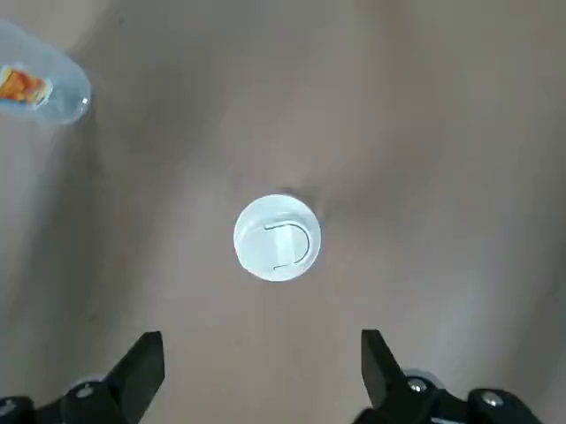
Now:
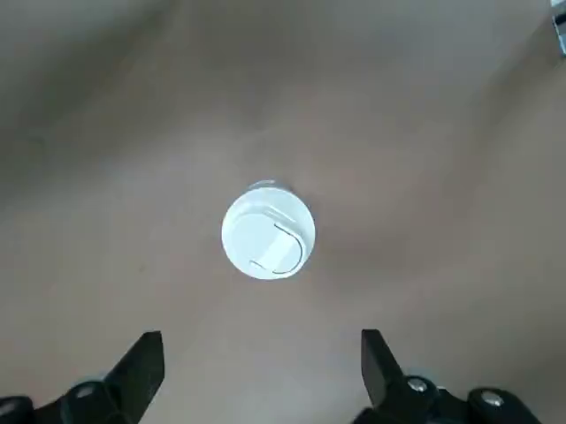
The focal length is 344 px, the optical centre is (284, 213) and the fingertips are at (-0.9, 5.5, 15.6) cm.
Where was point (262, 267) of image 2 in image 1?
[285, 265]
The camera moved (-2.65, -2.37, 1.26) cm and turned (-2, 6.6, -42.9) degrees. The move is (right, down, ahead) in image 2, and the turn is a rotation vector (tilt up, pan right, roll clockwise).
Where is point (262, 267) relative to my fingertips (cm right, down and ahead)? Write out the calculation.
In image 1: (285, 265)
Lens distortion: small
With the camera's turn undone = (285, 265) rotated by (2, -6.6, 42.9) degrees = (217, 227)
Disparity in x = 217 − 262 = -45 px
Pixels from centre = 217 − 284 = -67 px
Depth = (focal length × move right − pixels from centre × move ahead) / disparity = (344 × (-2.65) − (-67) × 1.26) / (-45) = (-911.6 − (-84.42)) / (-45) = -827.18 / (-45) = 18.4 cm
Right of the camera = (x − centre x) × depth / focal length = (262 − 284) × 18.4 / 344 = -1.2 cm
Down from the camera = (y − centre y) × depth / focal length = (267 − 213) × 18.4 / 344 = 2.9 cm
Offset = (right, down, depth) − fingertips = (-1.2, 2.9, 18.4) − (-0.9, 5.5, 15.6) = (-0.3, -2.6, 2.8) cm
Is that point where the fingertips would close? no
